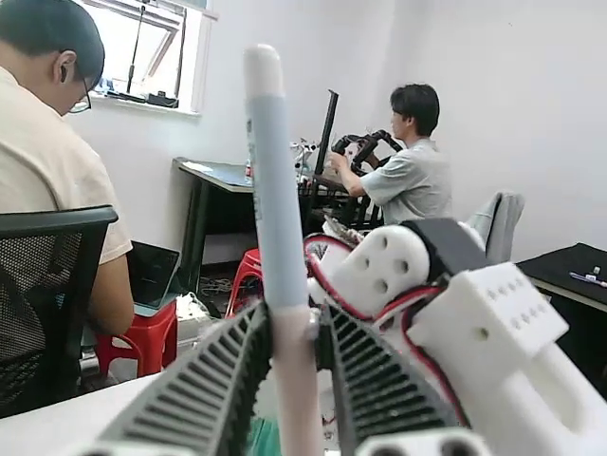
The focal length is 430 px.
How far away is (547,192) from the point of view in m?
2.407

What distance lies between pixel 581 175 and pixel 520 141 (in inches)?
15.67

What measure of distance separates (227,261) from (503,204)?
1696 mm

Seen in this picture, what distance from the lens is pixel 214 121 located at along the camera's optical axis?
2636 millimetres

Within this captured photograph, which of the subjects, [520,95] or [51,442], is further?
[520,95]

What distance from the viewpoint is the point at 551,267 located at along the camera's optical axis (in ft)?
4.973

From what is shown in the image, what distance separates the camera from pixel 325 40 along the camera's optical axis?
301.5 cm

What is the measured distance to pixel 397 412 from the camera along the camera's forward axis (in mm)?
84

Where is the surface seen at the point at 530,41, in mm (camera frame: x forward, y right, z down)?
(2498, 1314, -1090)

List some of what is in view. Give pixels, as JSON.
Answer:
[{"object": "pen", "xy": [270, 171]}]

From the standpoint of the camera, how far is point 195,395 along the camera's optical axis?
88 mm

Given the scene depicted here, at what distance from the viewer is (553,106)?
2394 millimetres

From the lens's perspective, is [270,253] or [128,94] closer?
[270,253]

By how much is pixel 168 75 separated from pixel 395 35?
175.1 centimetres

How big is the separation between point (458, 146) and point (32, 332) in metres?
2.679

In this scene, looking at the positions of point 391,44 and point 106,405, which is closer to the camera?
point 106,405

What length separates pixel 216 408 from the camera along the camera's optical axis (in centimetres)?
8.6

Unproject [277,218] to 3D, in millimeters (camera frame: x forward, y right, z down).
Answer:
(120, -8, -3)
